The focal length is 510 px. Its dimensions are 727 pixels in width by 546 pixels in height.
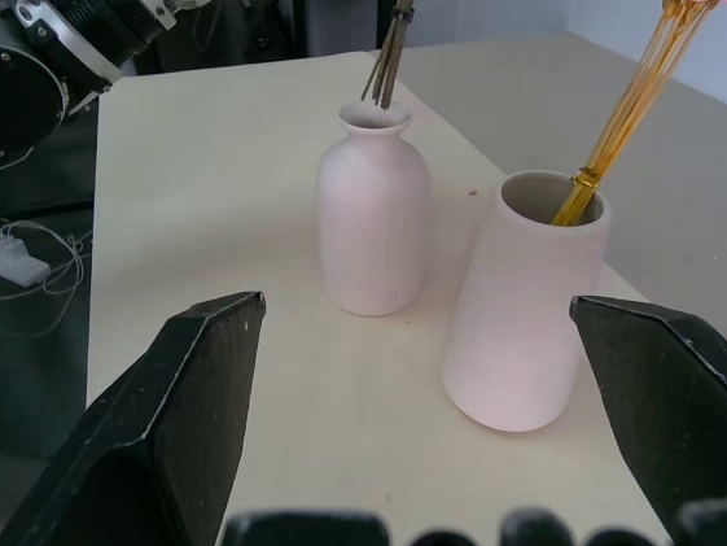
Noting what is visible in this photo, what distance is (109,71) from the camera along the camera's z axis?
11.61 inches

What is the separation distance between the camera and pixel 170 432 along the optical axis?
62 mm

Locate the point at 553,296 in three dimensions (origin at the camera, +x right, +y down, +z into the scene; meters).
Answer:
(0.087, 0.011, 0.232)

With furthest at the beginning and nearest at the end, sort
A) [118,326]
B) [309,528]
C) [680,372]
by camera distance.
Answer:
[118,326], [680,372], [309,528]

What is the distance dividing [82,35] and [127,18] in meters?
0.026

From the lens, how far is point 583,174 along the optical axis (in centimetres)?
23.8

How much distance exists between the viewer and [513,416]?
27.9 centimetres

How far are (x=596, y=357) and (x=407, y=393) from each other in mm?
241

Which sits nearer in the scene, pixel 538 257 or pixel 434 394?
pixel 538 257

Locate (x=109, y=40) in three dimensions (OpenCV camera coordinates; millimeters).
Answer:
(-143, -131, 285)

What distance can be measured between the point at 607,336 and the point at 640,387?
1.3cm

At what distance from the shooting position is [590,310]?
0.098 meters

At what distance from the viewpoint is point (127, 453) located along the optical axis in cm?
5.7

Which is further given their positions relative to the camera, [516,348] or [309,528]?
[516,348]

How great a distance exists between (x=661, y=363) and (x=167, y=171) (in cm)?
53.5

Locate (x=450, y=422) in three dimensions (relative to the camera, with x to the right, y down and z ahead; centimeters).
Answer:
(5.3, 9.0, 31.0)

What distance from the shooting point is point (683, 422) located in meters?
0.070

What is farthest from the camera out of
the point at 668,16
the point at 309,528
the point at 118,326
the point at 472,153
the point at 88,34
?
the point at 472,153

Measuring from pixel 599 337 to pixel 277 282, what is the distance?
33.0cm

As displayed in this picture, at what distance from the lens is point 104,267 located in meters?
0.415

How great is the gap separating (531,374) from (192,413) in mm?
223

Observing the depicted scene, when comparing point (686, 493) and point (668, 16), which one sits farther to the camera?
point (668, 16)

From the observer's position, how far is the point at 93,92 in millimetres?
299
